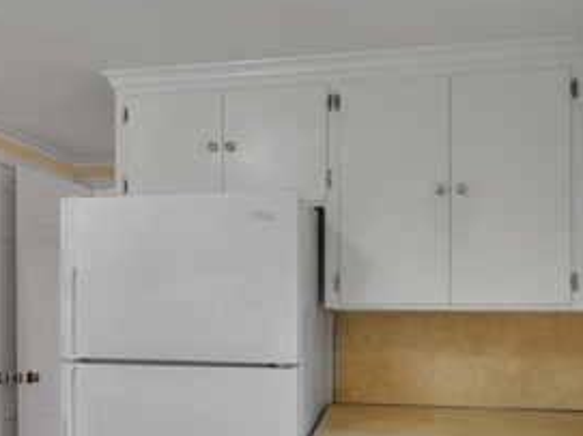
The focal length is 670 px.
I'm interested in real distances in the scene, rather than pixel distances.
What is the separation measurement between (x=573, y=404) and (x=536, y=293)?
22.8 inches

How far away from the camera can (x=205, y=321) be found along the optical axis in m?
2.04

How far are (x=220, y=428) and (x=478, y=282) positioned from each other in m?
1.08

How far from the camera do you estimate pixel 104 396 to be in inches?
80.9

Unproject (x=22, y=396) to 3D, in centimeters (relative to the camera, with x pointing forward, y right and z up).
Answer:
(325, -139, -92)

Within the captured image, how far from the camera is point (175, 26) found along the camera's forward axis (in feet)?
7.33

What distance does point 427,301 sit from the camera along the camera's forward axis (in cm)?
247

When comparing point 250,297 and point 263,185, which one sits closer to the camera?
point 250,297

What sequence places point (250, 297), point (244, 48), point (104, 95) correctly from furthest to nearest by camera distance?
1. point (104, 95)
2. point (244, 48)
3. point (250, 297)

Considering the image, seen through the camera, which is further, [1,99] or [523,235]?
[1,99]

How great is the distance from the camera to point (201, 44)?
7.83 feet

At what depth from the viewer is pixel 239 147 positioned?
2.61 meters

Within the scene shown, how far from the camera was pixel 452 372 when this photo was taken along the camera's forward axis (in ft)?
8.97

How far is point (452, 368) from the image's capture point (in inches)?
108

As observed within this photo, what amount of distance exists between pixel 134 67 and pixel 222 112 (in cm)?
37

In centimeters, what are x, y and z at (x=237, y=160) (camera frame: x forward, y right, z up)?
(260, -21, 21)

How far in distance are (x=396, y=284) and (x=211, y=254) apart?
77 cm

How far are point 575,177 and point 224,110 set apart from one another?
4.19 ft

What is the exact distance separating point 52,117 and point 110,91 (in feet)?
1.80

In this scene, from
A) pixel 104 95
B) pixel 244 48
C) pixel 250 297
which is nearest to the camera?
pixel 250 297

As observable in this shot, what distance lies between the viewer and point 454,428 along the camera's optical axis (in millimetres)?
2259

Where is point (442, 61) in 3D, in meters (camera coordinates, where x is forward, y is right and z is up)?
(2.54, 0.52, 0.54)

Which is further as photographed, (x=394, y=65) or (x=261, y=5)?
(x=394, y=65)
